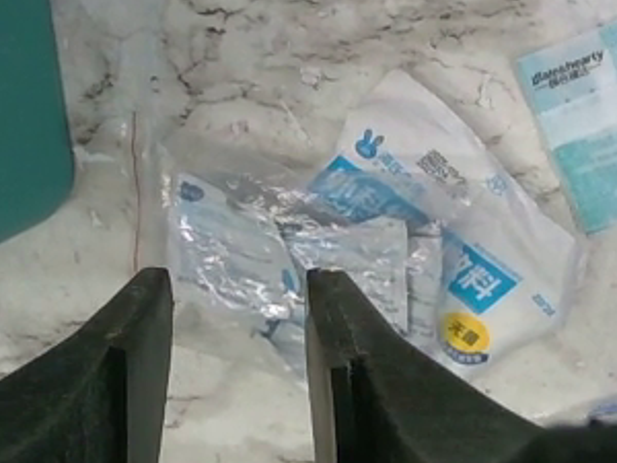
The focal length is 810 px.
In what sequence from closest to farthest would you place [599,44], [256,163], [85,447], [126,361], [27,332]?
1. [85,447]
2. [126,361]
3. [599,44]
4. [256,163]
5. [27,332]

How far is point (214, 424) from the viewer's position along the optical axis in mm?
333

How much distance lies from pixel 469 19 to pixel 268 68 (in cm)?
7.0

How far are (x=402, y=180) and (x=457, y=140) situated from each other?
21 mm

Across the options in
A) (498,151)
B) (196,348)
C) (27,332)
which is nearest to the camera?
(498,151)

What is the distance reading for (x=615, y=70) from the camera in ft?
0.80

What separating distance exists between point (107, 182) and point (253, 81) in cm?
7.5

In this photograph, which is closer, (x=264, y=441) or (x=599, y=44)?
(x=599, y=44)

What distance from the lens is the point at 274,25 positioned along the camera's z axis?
274mm

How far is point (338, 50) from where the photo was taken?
27.0 centimetres

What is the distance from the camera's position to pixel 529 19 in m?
0.25

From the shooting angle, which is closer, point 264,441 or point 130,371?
point 130,371

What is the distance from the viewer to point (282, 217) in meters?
0.27

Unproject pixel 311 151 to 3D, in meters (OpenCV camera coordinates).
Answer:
(0.001, -0.028, 0.284)

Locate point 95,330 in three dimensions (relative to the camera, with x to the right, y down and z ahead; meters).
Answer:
(-0.029, 0.013, 0.111)

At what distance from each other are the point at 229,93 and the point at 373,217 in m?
0.07

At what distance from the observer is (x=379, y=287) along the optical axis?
0.26 metres

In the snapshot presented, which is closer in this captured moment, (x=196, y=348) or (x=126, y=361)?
(x=126, y=361)

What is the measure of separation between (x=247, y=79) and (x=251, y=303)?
7.9 cm

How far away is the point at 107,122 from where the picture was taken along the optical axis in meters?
0.31

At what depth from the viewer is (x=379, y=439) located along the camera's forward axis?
0.246 feet

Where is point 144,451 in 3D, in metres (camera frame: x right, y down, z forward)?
(-0.023, 0.031, 0.116)
